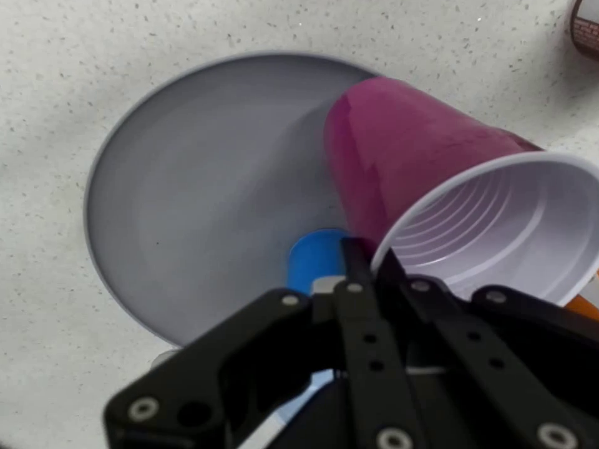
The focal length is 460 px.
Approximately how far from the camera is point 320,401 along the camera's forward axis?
3.48 inches

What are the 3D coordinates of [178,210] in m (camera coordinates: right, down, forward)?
(-0.084, -0.010, 0.314)

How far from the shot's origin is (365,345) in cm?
9.5

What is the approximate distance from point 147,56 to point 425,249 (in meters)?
0.186

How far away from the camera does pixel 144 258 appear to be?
0.334m

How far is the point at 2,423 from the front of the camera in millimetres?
440

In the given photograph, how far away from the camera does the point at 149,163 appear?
29.0 centimetres

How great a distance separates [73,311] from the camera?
364mm

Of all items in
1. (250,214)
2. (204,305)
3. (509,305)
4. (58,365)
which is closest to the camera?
(509,305)

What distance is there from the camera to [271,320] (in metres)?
0.110

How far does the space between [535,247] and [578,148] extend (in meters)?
0.169

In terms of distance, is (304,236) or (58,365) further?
(58,365)

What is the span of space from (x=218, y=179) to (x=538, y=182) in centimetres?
19.2

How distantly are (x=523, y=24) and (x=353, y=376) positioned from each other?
25.9 cm

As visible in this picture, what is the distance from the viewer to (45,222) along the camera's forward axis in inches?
12.37

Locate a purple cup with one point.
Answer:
(426, 131)

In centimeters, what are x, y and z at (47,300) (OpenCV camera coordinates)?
(-20.0, 6.0, 35.5)

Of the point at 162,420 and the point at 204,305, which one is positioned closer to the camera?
the point at 162,420
